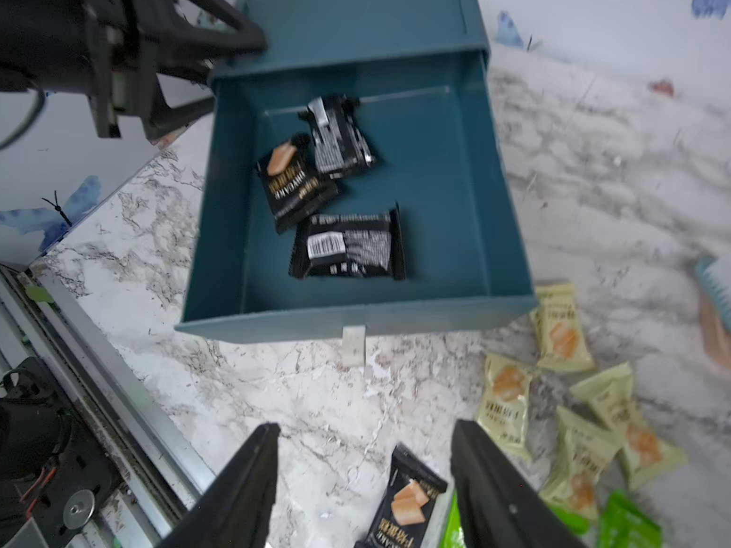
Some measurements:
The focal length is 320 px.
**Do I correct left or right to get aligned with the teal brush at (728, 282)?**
right

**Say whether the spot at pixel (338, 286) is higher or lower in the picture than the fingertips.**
higher

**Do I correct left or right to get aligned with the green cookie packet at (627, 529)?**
right

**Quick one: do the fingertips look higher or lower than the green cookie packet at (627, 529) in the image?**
higher

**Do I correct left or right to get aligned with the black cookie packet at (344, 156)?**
left

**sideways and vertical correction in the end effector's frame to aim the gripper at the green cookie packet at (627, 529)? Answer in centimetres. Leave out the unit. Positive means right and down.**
20.5, 19.1

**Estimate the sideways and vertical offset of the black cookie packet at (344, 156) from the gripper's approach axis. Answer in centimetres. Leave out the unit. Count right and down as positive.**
-1.2, -4.9

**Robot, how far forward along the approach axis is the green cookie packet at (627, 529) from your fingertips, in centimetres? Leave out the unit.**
7.1

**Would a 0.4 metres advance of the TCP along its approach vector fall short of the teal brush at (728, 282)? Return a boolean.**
false

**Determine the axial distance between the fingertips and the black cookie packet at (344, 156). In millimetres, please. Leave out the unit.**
186

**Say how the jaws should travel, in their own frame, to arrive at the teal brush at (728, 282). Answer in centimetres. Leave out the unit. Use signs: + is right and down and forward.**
34.8, 6.0, 20.0

